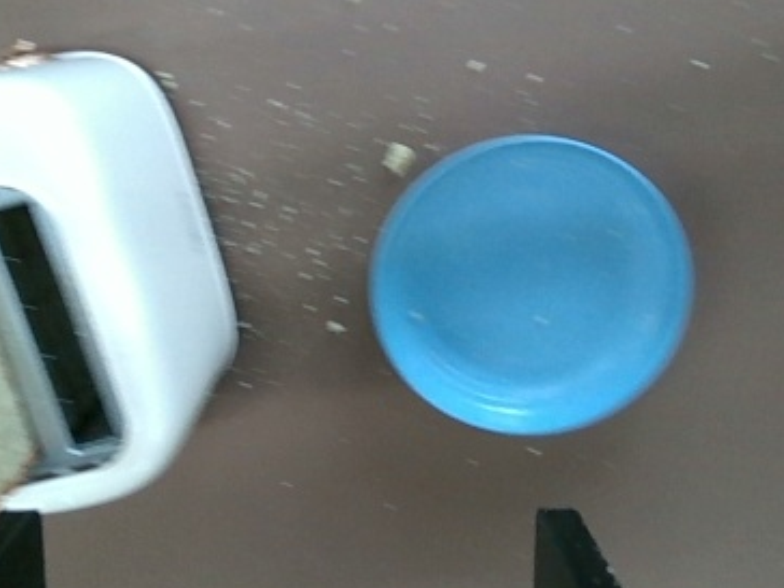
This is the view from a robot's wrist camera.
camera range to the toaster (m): 0.38
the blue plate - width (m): 0.20
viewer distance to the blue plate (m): 0.54
